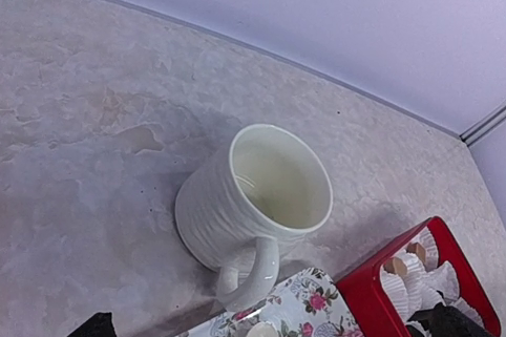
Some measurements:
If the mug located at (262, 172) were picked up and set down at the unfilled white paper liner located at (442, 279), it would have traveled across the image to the right.
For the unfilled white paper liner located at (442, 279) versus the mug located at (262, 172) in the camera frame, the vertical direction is down.
